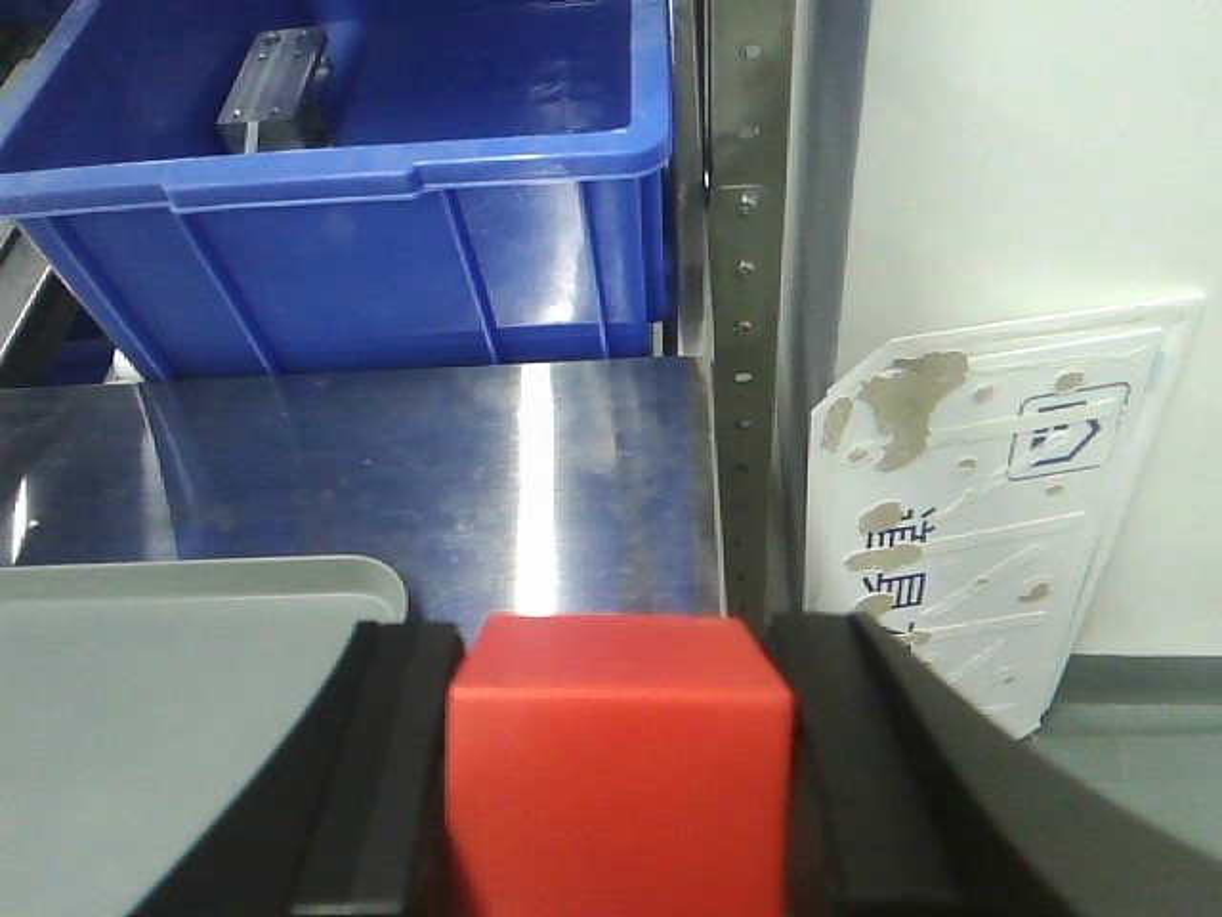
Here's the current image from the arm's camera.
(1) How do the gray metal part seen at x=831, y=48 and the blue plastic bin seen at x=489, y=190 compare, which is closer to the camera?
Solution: blue plastic bin
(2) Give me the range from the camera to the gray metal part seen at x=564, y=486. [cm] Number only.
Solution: 47.4
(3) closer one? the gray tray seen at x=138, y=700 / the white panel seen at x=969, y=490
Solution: gray tray
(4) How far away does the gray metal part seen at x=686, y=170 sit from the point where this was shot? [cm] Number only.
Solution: 65.2
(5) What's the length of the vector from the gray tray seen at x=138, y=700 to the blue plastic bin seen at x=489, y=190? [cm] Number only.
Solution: 27.8
